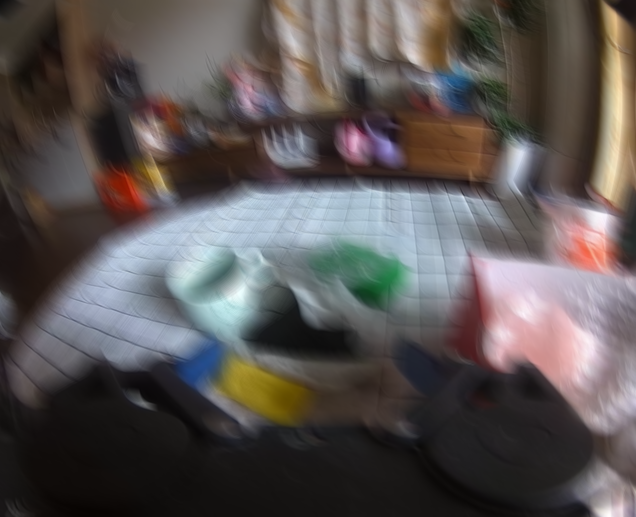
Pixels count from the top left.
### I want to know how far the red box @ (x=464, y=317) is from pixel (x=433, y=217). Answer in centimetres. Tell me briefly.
29.1 cm or so.

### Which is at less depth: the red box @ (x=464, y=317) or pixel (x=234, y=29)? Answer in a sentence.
The red box @ (x=464, y=317) sits closer.

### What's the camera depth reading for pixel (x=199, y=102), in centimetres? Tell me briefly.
Maybe 191.7 cm.

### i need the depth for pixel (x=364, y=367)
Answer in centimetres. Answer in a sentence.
I'd say 25.1 cm.

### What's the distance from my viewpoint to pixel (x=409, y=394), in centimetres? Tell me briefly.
About 25.4 cm from the camera.

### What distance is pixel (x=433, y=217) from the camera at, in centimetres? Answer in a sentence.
The depth is 49.1 cm.

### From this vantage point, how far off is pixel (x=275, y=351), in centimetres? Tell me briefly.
About 29.2 cm.

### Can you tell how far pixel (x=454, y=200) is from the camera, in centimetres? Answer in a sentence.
The depth is 53.1 cm.

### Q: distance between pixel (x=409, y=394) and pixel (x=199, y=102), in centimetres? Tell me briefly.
Estimated: 239.5 cm.

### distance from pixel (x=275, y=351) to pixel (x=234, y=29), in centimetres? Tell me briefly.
roughly 216.5 cm

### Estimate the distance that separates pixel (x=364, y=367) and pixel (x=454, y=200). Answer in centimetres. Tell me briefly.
Roughly 43.0 cm in a straight line.

